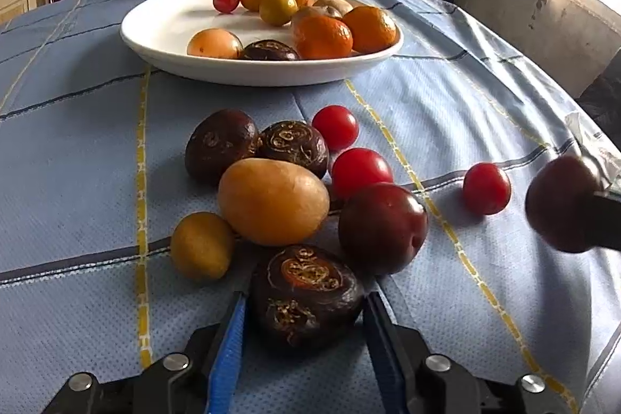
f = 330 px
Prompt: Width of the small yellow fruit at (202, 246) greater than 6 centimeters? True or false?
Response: false

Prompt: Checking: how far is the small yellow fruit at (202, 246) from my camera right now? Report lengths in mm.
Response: 122 millimeters

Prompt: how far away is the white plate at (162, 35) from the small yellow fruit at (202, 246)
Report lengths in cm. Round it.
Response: 24 centimeters

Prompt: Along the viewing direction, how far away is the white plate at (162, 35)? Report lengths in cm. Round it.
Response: 25 centimeters

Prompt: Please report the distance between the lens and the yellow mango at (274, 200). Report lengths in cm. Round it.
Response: 12 centimeters

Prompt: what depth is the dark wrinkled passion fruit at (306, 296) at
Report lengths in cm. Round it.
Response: 11 centimeters

